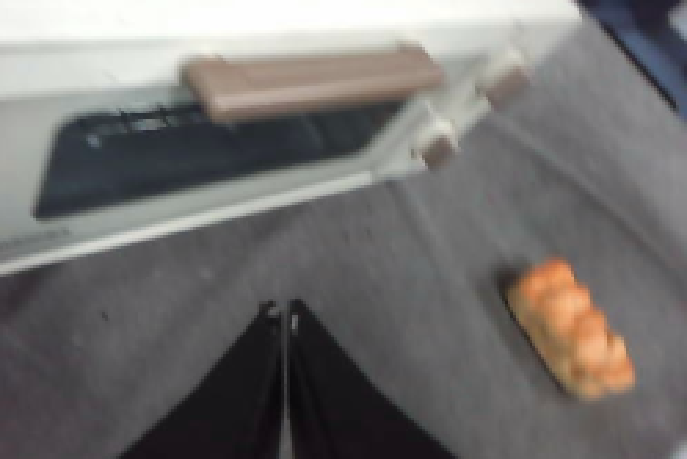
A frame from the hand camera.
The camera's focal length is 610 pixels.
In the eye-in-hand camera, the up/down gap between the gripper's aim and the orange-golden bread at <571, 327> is 7.9 inches down.
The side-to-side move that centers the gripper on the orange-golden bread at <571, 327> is 8.4 inches to the right.
